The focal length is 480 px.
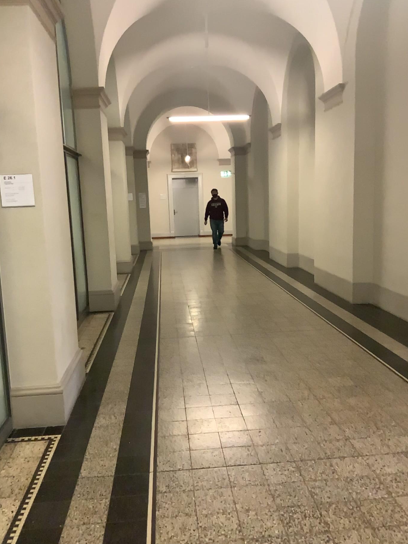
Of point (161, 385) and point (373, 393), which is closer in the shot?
point (373, 393)

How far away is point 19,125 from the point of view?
306 cm

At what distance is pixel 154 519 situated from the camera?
2.34m

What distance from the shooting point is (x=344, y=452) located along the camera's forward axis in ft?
9.40

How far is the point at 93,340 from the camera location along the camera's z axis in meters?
4.66

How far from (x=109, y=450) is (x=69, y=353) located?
1.01 m

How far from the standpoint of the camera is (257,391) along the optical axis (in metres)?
3.78

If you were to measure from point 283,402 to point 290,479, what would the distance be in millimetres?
960

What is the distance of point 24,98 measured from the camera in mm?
3020

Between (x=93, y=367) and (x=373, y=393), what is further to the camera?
(x=93, y=367)

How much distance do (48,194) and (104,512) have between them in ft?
6.50

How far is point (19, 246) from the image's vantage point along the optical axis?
10.5 feet

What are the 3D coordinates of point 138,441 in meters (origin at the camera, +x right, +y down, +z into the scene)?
(-0.42, 1.08, 3.06)

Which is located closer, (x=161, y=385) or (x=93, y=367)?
(x=161, y=385)

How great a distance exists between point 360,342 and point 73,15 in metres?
3.97

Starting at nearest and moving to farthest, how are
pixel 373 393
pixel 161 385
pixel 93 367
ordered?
pixel 373 393
pixel 161 385
pixel 93 367

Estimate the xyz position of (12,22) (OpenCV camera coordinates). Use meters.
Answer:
(-1.20, -1.57, 2.97)

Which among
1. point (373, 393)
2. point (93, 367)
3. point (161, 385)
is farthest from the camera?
point (93, 367)

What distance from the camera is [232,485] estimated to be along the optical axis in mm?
2580

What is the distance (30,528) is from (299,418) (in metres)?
1.81

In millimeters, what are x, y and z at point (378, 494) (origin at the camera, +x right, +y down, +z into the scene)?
(890, 1139, 2459)

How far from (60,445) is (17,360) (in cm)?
67

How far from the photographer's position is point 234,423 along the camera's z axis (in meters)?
3.28
